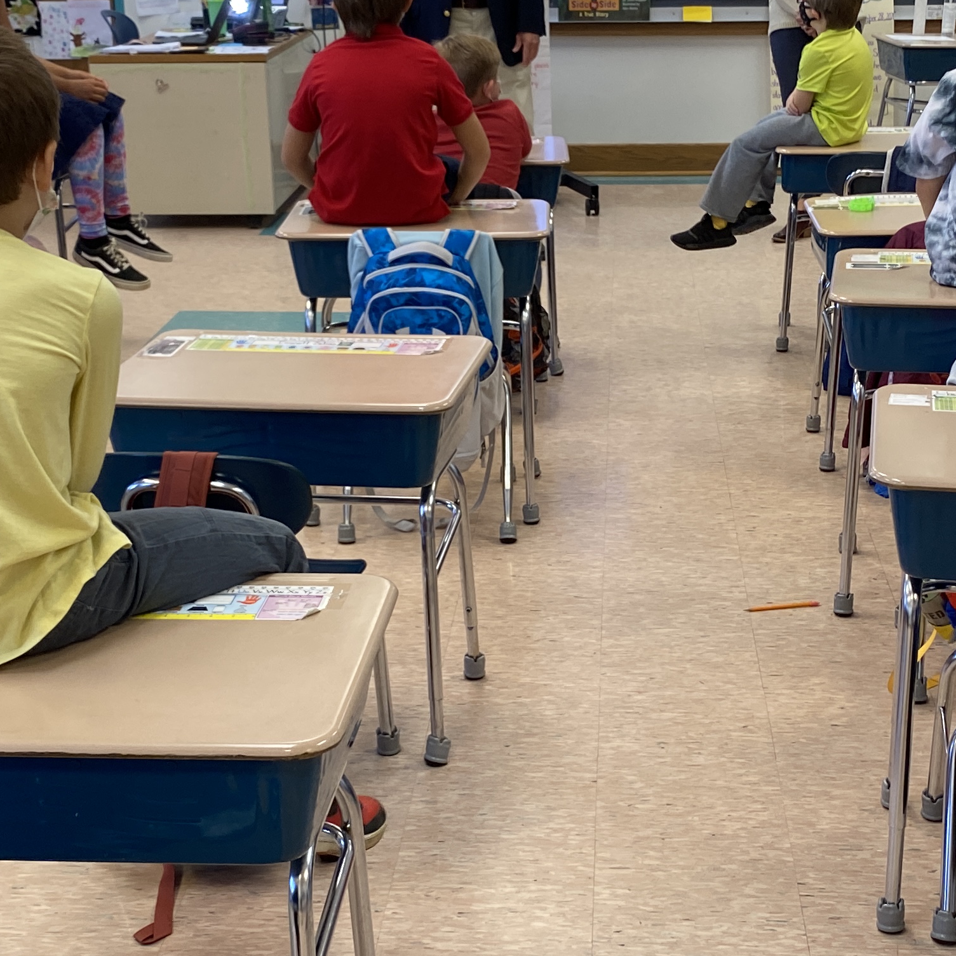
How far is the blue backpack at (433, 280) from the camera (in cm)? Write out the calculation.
Endpoints: (352, 288), (501, 288)
True size ≈ 29.9 cm
Size in pixels = 501 - 352 = 149 px
Focal length ≈ 1870 px
Distance = focal length × true size / size in pixels = 1870 × 29.9 / 149 = 375.3 cm
